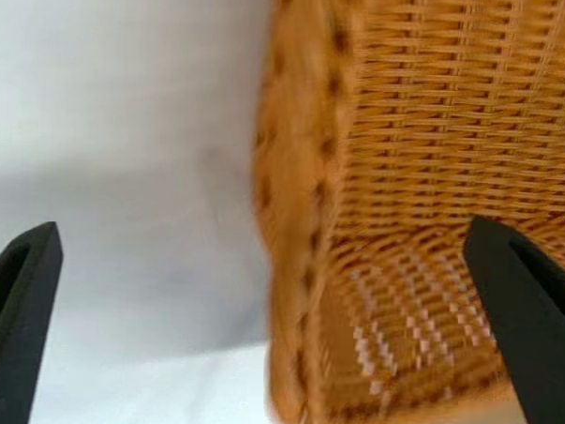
How far does the camera sit from the orange basket located at 509,157, in centimetres?
roughly 29.2 centimeters
In three-dimensional space, how far apart are the spot at 182,373 and the orange basket located at 509,157, in centimetres?
roughly 18.2 centimeters
From the camera's point of view, is the spot at 170,15 or the spot at 182,373 farther away?
the spot at 182,373
